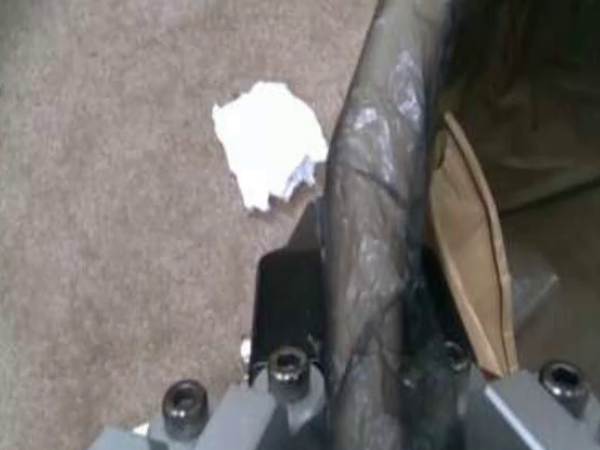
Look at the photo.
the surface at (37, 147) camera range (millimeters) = 515
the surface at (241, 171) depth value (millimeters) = 500
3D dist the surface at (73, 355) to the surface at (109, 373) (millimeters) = 34
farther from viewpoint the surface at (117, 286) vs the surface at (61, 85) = surface at (61, 85)
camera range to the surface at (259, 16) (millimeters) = 596
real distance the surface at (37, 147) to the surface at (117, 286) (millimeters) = 145
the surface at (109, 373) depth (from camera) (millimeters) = 436
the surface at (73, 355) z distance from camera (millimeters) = 440
